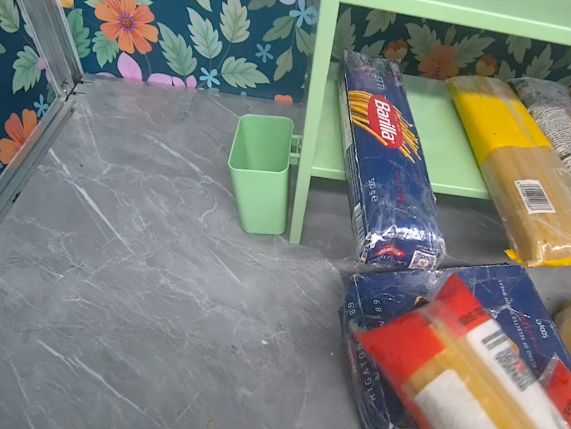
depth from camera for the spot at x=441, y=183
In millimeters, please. About 371 millimeters.
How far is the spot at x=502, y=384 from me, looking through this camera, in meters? Roughly 0.196 meters from the viewpoint.
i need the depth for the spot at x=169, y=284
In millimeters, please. The depth is 427 millimeters.
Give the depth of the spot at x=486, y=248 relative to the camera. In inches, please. Roughly 19.1 inches from the viewpoint.
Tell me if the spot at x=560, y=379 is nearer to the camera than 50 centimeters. Yes
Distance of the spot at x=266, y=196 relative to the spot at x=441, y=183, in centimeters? I'd say 18.3 centimeters.
